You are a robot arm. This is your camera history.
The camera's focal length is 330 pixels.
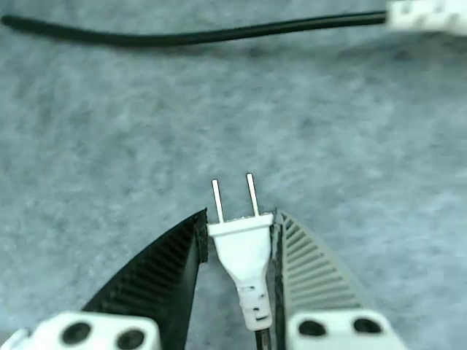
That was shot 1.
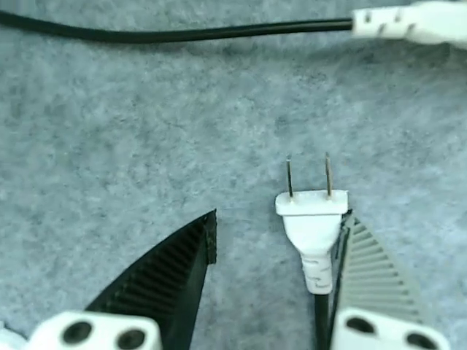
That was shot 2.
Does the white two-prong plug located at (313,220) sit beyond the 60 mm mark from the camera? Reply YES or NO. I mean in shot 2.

YES

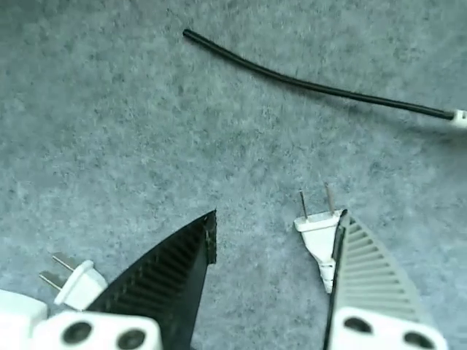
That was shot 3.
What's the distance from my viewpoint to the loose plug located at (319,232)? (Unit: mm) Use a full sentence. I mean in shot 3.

The photo places the loose plug located at (319,232) at a depth of 166 mm.

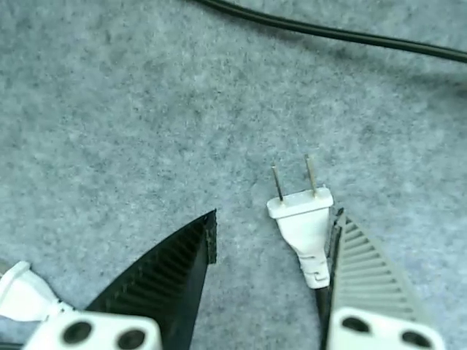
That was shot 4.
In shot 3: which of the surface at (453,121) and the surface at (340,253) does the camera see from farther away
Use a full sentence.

Comparing the surface at (453,121) with the surface at (340,253), the object at greater depth is the surface at (453,121).

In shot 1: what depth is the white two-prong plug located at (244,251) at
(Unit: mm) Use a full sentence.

The camera's distance to the white two-prong plug located at (244,251) comes out to 115 mm.

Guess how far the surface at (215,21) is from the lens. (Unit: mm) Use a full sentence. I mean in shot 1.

The distance from the camera to the surface at (215,21) is 96 mm.

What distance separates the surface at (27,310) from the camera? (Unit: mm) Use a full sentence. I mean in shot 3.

The surface at (27,310) is at a depth of 176 mm.

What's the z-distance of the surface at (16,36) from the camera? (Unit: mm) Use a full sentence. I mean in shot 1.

The surface at (16,36) lies at roughly 103 mm from the camera.

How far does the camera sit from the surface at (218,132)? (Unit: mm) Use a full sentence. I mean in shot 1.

The photo places the surface at (218,132) at a depth of 104 mm.

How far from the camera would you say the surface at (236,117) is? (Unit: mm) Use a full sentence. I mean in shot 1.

The camera depth at the surface at (236,117) is 102 mm.

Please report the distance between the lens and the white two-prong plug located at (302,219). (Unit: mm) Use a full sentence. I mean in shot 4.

The white two-prong plug located at (302,219) appears at a camera distance of 129 mm.

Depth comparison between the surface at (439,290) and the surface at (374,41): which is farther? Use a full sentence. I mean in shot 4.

Given the surface at (439,290) and the surface at (374,41), the farther one from the lens is the surface at (439,290).

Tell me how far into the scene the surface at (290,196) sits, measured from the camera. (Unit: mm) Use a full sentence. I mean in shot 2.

The distance between the lens and the surface at (290,196) is 123 mm.

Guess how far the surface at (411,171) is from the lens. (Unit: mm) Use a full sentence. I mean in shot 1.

Measured from the camera, the surface at (411,171) is 101 mm away.

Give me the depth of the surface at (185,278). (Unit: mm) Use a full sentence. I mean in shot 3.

The distance between the lens and the surface at (185,278) is 96 mm.

